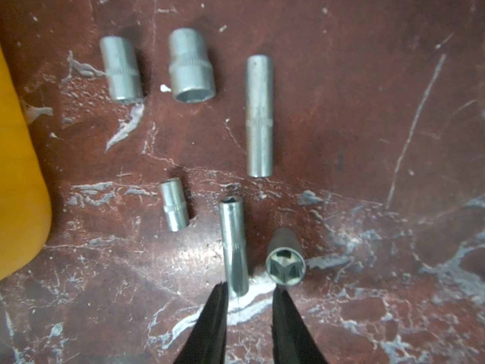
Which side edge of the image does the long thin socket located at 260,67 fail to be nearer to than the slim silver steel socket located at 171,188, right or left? left
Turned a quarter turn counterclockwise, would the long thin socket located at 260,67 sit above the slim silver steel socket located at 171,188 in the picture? yes
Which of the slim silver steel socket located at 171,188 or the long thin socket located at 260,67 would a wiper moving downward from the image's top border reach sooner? the long thin socket
